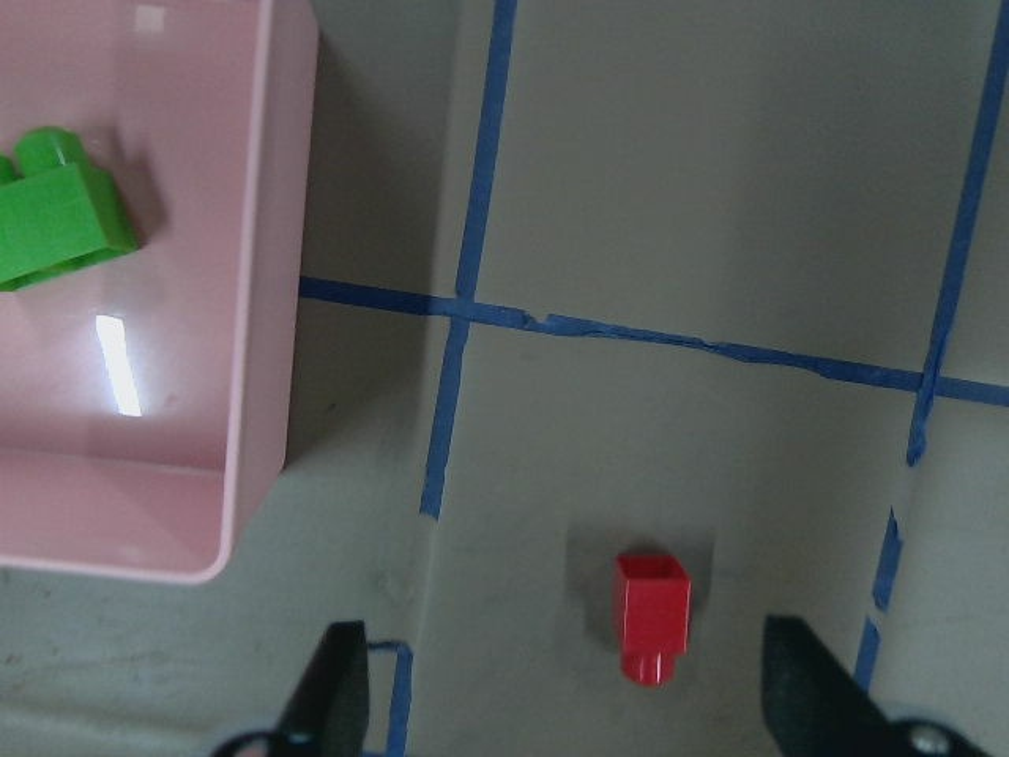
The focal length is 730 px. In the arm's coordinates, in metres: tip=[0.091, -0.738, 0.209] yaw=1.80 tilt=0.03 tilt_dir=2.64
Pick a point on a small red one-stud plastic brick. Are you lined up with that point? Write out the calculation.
Small red one-stud plastic brick: pixel (653, 582)
Spot straight below the gripper: (525, 466)
Gap right in the picture ≈ 0.059 m
Gap up in the picture ≈ -0.051 m
Picture right, in the arm's axes = (cos(yaw), sin(yaw)) = (cos(1.80), sin(1.80)) = (-0.227, 0.974)
Picture up, in the arm's axes = (-sin(yaw), cos(yaw)) = (-0.974, -0.227)
Move = gap right × picture right + gap up × picture up = 0.059 × (-0.227, 0.974) + (-0.051) × (-0.974, -0.227) = (0.036, 0.069) m
Target = tip + move = (0.091, -0.738) + (0.036, 0.069) = (0.127, -0.669) m
Distance to move = √(0.036² + 0.069²) = 0.078 m
Lined up (within 0.02 m)? 0.078 ≥ 0.02, so no
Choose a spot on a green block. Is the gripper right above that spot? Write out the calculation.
Green block: pixel (65, 221)
Spot straight below the gripper: (525, 466)
Gap right in the picture ≈ -0.195 m
Gap up in the picture ≈ 0.118 m
Picture right, in the arm's axes = (cos(yaw), sin(yaw)) = (cos(1.80), sin(1.80)) = (-0.227, 0.974)
Picture up, in the arm's axes = (-sin(yaw), cos(yaw)) = (-0.974, -0.227)
Move = gap right × picture right + gap up × picture up = -0.195 × (-0.227, 0.974) + 0.118 × (-0.974, -0.227) = (-0.071, -0.217) m
Target = tip + move = (0.091, -0.738) + (-0.071, -0.217) = (0.020, -0.955) m
Distance to move = √((-0.071)² + (-0.217)²) = 0.228 m
Lined up (within 0.02 m)? 0.228 ≥ 0.02, so no
